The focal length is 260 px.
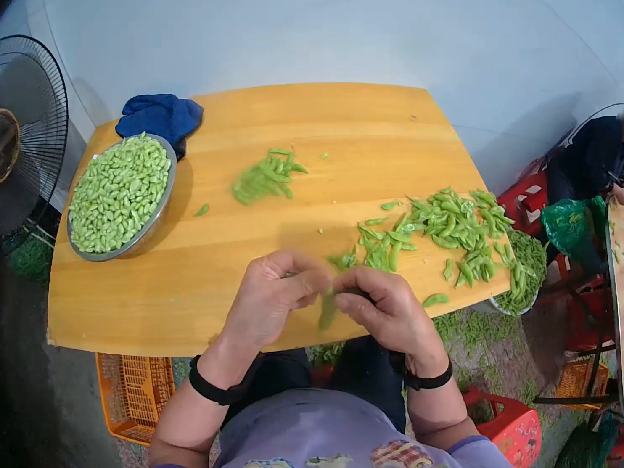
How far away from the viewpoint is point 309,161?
0.467 m

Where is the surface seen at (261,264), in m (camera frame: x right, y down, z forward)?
(-0.048, 0.029, 0.245)

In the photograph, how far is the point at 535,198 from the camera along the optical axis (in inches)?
48.73

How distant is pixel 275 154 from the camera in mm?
455

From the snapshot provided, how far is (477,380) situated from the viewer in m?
0.943

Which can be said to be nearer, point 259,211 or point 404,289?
point 404,289

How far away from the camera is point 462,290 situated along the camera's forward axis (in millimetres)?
376

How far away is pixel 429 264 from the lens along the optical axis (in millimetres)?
394

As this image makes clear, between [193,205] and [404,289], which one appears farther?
[193,205]

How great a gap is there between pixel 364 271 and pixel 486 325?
1.248m

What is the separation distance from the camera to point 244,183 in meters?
0.425

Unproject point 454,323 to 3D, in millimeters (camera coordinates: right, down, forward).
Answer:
(683, 435, 1059)

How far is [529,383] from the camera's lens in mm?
888

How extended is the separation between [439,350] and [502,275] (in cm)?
29.6

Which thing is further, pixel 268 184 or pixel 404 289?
pixel 268 184

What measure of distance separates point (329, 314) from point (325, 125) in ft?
1.338

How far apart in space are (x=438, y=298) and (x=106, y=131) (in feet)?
2.915

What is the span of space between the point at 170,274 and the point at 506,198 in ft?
6.539

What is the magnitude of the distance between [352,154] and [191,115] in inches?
14.43

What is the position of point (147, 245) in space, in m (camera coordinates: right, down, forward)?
(-0.276, 0.019, 0.369)

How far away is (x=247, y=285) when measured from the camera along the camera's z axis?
0.771 feet
